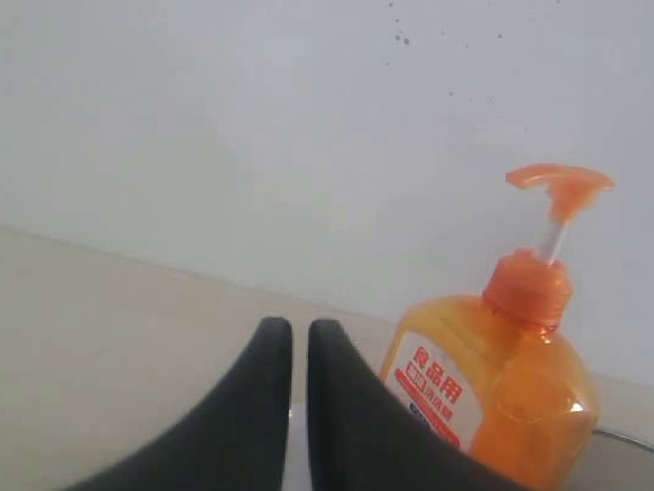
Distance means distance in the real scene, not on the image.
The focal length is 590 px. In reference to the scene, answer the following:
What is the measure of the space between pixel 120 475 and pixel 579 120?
25.01 inches

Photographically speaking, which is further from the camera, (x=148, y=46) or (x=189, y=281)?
(x=189, y=281)

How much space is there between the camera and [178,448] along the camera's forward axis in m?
0.069

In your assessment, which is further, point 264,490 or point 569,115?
point 569,115

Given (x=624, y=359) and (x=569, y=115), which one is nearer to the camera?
(x=569, y=115)

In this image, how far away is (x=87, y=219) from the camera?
2.244 ft

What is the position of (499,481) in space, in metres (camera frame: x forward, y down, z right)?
(0.063, 0.024, 0.018)

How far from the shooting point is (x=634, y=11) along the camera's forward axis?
56.7 cm

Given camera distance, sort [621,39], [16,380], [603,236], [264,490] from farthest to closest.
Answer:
[603,236]
[621,39]
[16,380]
[264,490]

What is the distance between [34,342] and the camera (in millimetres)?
530

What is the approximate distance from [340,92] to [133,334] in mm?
321

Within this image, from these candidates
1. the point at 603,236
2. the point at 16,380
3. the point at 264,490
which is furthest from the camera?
the point at 603,236

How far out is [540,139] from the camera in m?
0.624

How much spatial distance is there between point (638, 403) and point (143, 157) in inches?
24.66

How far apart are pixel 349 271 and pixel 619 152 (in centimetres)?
31.1

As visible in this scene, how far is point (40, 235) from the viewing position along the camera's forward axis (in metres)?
0.699

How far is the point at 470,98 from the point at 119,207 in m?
0.405

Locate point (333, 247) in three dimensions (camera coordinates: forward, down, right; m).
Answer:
(0.688, 0.002, 0.007)

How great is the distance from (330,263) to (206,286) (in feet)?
0.504

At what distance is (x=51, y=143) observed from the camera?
2.132 feet

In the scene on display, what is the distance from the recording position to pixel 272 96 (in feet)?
2.031

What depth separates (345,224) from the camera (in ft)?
2.215

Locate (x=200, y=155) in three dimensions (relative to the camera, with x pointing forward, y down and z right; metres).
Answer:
(0.648, -0.099, -0.140)
